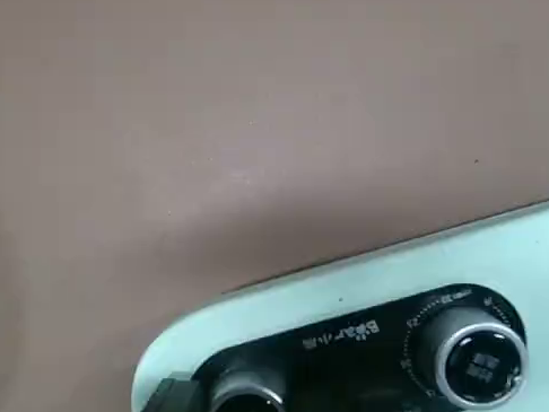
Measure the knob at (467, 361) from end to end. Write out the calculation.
Physical size ≈ 3.1 cm
Endpoints: (439, 390), (504, 324)
Size in the image = √((504 - 439)² + (390 - 324)²) = 93 px
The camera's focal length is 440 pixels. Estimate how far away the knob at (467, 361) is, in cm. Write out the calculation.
Distance from the camera = focal length · physical size / size in the image = 440 · 3.1 / 93 = 14.7 cm
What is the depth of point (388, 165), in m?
0.215
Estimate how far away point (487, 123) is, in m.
0.212
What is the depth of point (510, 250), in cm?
16.4
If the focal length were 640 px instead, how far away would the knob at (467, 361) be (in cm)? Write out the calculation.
Distance from the camera = focal length · physical size / size in the image = 640 · 3.1 / 93 = 21.3 cm
